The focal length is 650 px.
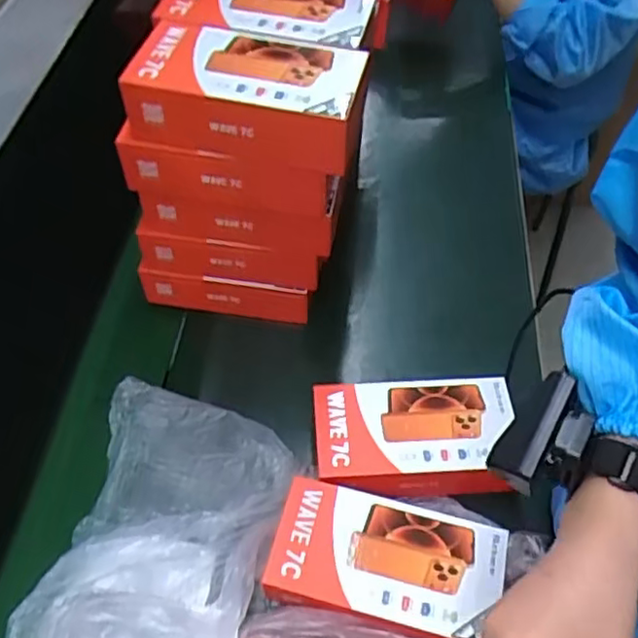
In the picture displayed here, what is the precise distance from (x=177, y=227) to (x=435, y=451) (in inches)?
12.79

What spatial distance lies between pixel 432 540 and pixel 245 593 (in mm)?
155

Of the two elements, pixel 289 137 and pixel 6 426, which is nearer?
pixel 289 137

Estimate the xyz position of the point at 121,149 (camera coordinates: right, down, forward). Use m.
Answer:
(-0.173, -0.149, 0.568)

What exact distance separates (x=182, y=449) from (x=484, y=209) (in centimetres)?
74.5

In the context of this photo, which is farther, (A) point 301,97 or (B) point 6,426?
(B) point 6,426

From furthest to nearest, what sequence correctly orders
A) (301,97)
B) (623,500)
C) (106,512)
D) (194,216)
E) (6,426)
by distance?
(6,426), (194,216), (106,512), (301,97), (623,500)

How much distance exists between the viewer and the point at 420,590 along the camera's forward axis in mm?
499

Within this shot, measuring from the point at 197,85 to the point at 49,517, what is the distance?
51.3 centimetres

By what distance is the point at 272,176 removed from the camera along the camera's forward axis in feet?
1.838

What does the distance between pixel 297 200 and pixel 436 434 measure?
0.243 meters

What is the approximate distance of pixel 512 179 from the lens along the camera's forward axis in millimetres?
1092

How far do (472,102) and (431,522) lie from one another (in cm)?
69.3

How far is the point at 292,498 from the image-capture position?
0.545m

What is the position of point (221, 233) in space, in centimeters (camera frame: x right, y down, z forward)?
(-9.6, -8.4, 63.8)

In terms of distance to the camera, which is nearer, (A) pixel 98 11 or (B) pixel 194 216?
(A) pixel 98 11

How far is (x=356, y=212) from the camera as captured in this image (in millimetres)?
881

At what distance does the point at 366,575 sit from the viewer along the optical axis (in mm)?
506

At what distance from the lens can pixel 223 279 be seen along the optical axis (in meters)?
0.691

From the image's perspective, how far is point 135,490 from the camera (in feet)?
1.849

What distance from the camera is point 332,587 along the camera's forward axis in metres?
0.502

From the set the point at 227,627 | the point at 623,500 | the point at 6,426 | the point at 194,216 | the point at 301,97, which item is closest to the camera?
the point at 623,500

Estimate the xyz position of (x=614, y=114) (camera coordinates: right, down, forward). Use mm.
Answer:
(513, -356, 1128)
